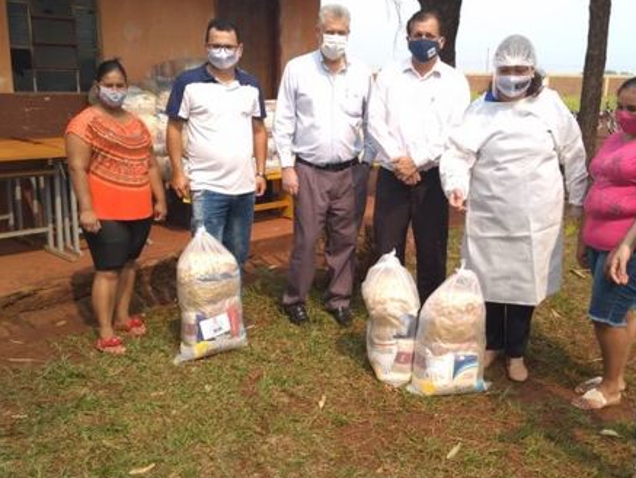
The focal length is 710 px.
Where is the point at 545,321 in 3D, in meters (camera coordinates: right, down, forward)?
(1.50, 0.54, 4.58)

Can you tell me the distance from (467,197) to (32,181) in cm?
369

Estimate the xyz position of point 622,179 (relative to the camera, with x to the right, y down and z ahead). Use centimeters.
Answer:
(133, -26, 303)

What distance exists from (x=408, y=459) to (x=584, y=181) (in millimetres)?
1614

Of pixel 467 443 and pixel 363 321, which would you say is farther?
pixel 363 321

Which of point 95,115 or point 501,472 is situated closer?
point 501,472

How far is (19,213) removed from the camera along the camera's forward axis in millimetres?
5583

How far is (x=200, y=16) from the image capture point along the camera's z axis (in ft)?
23.1

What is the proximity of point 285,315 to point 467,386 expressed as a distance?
146 centimetres

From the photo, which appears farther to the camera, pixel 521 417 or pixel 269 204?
pixel 269 204

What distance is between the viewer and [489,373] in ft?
12.2

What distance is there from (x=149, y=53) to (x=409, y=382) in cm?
450

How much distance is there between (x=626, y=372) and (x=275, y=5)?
5522 mm

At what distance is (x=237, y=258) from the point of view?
14.0ft

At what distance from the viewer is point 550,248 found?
3.45 metres

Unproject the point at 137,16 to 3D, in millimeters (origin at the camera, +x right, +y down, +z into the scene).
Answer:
(-1629, -2010, 6588)

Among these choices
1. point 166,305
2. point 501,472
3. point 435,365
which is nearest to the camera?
point 501,472

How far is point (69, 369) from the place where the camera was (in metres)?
3.70

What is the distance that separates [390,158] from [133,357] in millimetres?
1748

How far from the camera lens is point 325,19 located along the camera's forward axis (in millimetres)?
3953

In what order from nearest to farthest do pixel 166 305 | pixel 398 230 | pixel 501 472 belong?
pixel 501 472, pixel 398 230, pixel 166 305

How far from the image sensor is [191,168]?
157 inches

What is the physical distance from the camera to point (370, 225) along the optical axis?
537 cm
